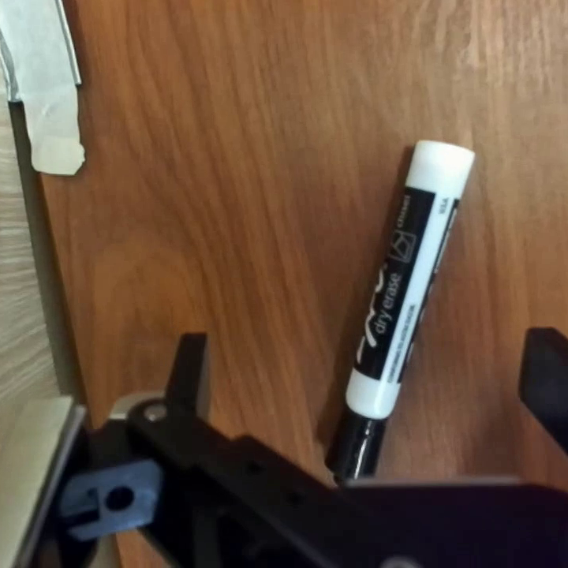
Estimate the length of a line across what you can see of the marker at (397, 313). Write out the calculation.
True span ≈ 1.6 cm
Opposite edges: (370, 305), (418, 320)
Span in pixels = sqrt((418 - 370)^2 + (320 - 305)^2) = 50 px
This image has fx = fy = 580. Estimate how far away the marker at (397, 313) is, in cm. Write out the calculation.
Depth = focal length * true span / span in pixels = 580 * 1.6 / 50 = 18.6 cm
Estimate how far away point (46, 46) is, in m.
0.216
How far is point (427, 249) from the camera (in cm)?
18.7
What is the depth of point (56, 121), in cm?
21.8
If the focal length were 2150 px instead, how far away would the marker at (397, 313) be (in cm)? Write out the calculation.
Depth = focal length * true span / span in pixels = 2150 * 1.6 / 50 = 68.8 cm
